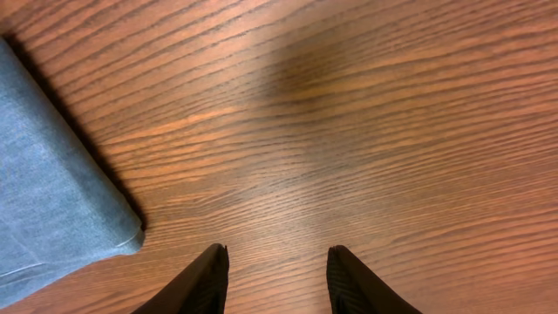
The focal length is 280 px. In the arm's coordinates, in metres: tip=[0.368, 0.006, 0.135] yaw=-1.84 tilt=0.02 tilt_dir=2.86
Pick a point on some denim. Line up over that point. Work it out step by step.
Denim: at (71, 223)
Where the gripper would land: (277, 122)
Offset right in the image: about -0.176 m
Offset up in the image: about -0.084 m
Image right, in the arm's axes = (cos(yaw), sin(yaw)) = (cos(-1.84), sin(-1.84)) = (-0.266, -0.964)
Image up, in the arm's axes = (-sin(yaw), cos(yaw)) = (0.964, -0.266)
Move = offset right * image right + offset up * image up = -0.176 * (-0.266, -0.964) + (-0.084) * (0.964, -0.266) = (-0.034, 0.192) m
New position = tip + move = (0.368, 0.006) + (-0.034, 0.192) = (0.334, 0.198) m
Length of the move = sqrt((-0.034)^2 + 0.192^2) = 0.195 m
Lined up already (within 0.02 m)? 0.195 >= 0.02, so no
